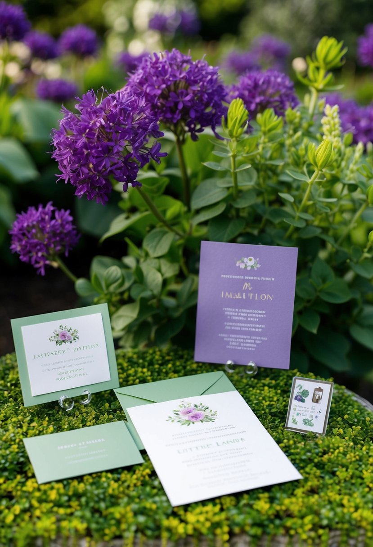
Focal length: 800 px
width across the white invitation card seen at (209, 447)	121 millimeters
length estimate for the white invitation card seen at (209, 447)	187 millimeters
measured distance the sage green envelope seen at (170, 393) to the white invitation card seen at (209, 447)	116 millimeters
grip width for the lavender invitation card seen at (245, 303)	119 millimeters
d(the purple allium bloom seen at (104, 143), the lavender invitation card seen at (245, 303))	279 millimeters
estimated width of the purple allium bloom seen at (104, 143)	124 millimeters
